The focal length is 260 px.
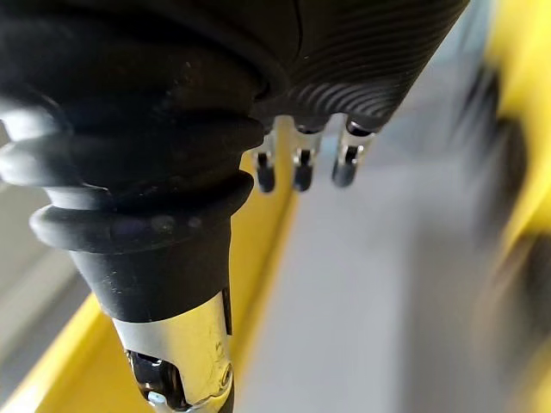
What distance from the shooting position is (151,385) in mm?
80

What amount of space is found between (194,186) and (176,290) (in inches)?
1.15

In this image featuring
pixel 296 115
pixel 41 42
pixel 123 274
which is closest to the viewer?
pixel 41 42

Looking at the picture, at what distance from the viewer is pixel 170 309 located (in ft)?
0.231

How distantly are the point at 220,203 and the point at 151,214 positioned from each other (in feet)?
0.049

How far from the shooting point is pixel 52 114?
0.043 metres

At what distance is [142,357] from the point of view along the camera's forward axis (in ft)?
0.252

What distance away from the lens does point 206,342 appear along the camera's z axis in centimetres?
8.2

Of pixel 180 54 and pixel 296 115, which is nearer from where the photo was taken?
pixel 180 54

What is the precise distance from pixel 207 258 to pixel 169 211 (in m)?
0.020

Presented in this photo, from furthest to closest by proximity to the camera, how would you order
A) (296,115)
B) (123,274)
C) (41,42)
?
(296,115), (123,274), (41,42)

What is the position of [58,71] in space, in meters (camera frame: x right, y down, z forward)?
(-0.032, -0.022, 0.038)

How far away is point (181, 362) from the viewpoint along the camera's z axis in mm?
80

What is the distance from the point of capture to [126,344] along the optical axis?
0.075 m

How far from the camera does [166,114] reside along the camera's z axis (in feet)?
0.154

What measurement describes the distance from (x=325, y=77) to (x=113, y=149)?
55mm

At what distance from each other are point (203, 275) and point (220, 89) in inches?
1.83

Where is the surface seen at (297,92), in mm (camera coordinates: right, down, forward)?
(8, -37, 76)

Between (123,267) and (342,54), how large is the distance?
7.2cm

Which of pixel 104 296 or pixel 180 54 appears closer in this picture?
pixel 180 54

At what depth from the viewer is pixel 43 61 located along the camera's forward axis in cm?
3.8

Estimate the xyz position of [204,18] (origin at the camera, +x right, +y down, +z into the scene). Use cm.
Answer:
(-1.1, -3.2, 4.2)

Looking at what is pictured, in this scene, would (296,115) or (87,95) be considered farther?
(296,115)
